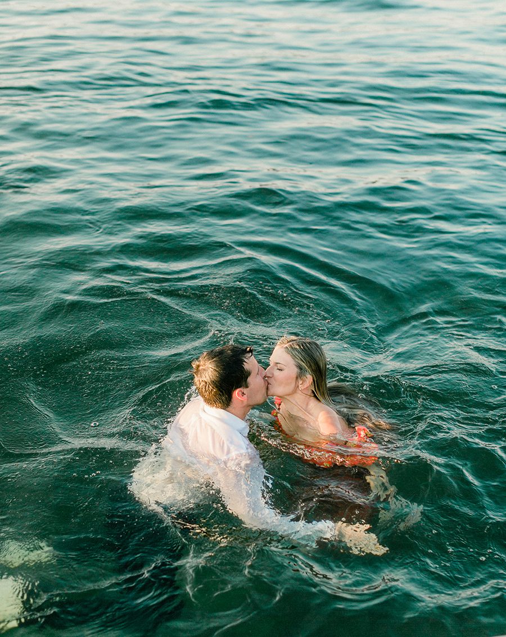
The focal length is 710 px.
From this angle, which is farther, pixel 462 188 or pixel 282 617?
pixel 462 188

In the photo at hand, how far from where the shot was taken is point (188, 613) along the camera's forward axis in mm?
4902

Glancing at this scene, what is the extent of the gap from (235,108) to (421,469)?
11.8 meters

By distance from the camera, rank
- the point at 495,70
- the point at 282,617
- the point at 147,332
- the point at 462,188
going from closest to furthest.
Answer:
1. the point at 282,617
2. the point at 147,332
3. the point at 462,188
4. the point at 495,70

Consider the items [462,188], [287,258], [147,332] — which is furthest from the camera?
[462,188]

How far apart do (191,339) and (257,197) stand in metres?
4.55

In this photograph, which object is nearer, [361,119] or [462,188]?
[462,188]

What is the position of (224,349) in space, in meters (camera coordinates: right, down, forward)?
(-0.23, 0.25, 5.82)

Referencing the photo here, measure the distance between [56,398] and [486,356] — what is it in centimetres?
465

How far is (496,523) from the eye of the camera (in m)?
5.64

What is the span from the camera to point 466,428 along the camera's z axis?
6.75 metres

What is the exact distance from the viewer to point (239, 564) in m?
5.23

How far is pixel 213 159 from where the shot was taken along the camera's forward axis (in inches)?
525

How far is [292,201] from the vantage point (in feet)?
39.1

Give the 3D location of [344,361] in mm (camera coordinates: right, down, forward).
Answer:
(1007, 471, 7828)

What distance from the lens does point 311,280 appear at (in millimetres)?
9469

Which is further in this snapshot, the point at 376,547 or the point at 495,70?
the point at 495,70

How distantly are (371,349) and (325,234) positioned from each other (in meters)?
3.26

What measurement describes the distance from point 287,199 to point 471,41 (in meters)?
13.5

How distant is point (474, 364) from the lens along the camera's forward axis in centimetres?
772

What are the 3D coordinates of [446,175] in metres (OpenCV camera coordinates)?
(3.55, -2.62, 13.01)

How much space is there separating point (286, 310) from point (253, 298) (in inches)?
18.3

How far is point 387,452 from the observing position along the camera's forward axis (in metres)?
6.39
